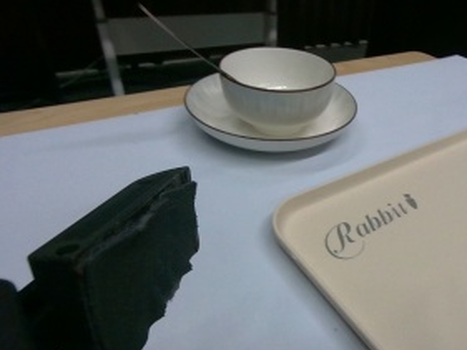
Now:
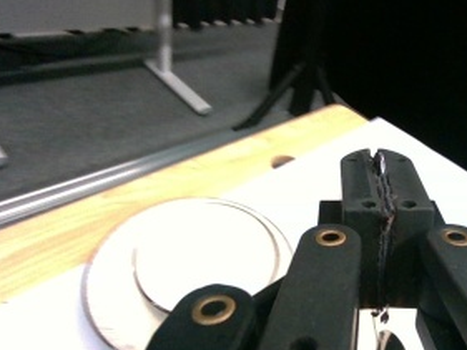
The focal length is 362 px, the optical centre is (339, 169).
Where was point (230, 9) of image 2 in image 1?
[329, 33]
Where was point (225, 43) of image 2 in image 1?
hidden
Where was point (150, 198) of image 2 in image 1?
hidden
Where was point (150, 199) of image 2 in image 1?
hidden
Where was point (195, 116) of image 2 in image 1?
hidden
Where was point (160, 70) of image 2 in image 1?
hidden
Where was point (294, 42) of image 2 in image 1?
[384, 42]
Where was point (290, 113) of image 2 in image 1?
hidden
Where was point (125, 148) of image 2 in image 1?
hidden
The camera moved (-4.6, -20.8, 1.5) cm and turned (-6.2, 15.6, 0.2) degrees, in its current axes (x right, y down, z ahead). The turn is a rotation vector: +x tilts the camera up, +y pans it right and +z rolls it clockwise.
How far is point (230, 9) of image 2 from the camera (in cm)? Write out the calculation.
Match in image 1: (329, 33)
Lens distortion: small
Corrected for the turn = (329, 33) rotated by (6.2, -15.6, -0.2) degrees = (223, -22)
Disparity in y = -22 − 9 = -31 px
Pixels from centre = -22 − 169 = -191 px
Depth = (focal length × move down − pixels from centre × move ahead) / disparity = (362 × (-20.8) − (-191) × 1.5) / (-31) = (-7529.6 − (-286.5)) / (-31) = -7243.1 / (-31) = 233.6 cm
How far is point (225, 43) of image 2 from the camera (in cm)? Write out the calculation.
Match in image 1: hidden, so can't triangulate
Estimated depth ≈ 223.5 cm
